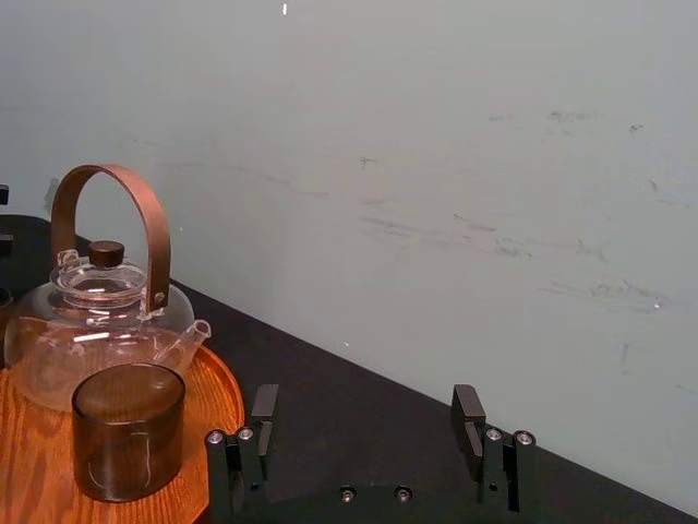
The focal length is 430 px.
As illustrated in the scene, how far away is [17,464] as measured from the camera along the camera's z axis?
284mm

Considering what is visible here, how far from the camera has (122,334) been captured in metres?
0.33

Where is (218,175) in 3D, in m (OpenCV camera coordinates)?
(-0.176, -0.124, 0.569)

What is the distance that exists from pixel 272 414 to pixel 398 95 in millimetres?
354

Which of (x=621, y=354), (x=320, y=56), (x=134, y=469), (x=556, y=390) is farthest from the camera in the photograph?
(x=320, y=56)

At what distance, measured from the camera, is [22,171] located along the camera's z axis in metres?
0.84

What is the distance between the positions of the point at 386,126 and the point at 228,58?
9.26 inches

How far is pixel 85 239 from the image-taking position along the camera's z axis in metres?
0.76

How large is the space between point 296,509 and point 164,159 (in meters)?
0.60

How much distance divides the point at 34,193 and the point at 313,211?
2.194 ft

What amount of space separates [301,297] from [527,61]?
13.52 inches

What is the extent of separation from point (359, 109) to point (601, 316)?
30.3cm

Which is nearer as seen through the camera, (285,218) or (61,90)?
(285,218)

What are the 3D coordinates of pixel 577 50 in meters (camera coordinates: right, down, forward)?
(0.182, -0.175, 0.342)

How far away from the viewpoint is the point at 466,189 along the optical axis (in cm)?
40.7

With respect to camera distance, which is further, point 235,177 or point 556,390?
point 235,177

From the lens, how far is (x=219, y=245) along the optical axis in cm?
59.1

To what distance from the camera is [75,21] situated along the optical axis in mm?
664

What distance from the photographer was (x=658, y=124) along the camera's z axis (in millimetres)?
326

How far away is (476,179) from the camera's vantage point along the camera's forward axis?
40.1 centimetres

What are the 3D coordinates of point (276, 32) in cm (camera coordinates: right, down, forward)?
(-8.4, -26.6, 48.0)

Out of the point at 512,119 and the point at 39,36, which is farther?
the point at 39,36

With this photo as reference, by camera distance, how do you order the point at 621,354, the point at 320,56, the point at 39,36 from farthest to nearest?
the point at 39,36 → the point at 320,56 → the point at 621,354
